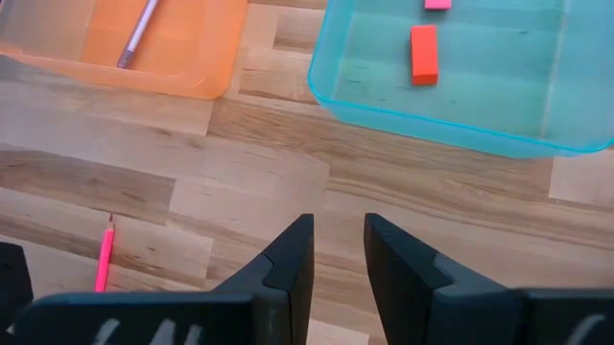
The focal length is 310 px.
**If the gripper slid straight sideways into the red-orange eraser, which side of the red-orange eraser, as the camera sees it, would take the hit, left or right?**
left

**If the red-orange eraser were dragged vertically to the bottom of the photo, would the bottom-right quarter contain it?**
yes

